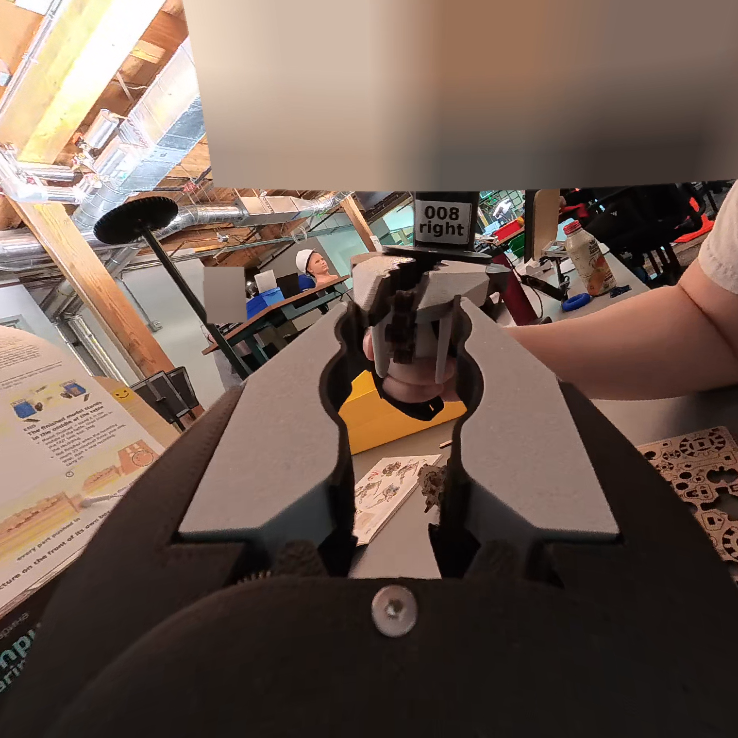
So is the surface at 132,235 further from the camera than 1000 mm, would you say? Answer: yep
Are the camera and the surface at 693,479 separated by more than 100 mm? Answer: yep
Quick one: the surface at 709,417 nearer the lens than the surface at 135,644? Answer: nope
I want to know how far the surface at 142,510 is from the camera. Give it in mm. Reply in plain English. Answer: The depth is 73 mm.
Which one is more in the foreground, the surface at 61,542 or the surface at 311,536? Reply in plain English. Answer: The surface at 311,536, by the look of it.
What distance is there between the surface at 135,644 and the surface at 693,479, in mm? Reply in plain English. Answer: Roughly 342 mm in a straight line.
